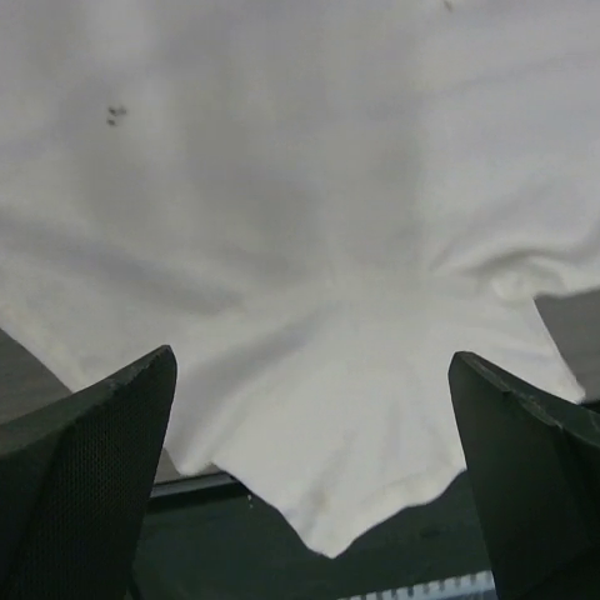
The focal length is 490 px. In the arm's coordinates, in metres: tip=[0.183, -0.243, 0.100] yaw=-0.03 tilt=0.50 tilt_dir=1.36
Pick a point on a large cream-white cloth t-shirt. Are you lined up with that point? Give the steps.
Large cream-white cloth t-shirt: pixel (321, 196)
Spot straight below the gripper: (299, 271)
Gap right in the picture ≈ 0.010 m
Gap up in the picture ≈ 0.035 m
Picture right, in the arm's axes = (cos(yaw), sin(yaw)) = (cos(-0.03), sin(-0.03)) = (1.000, -0.030)
Picture up, in the arm's axes = (-sin(yaw), cos(yaw)) = (0.030, 1.000)
Move = gap right × picture right + gap up × picture up = 0.010 × (1.000, -0.030) + 0.035 × (0.030, 1.000) = (0.011, 0.035) m
Goal = tip + move = (0.183, -0.243) + (0.011, 0.035) = (0.194, -0.208) m
Length of the move = √(0.011² + 0.035²) = 0.037 m
Lined up (within 0.02 m)? 0.037 ≥ 0.02, so no
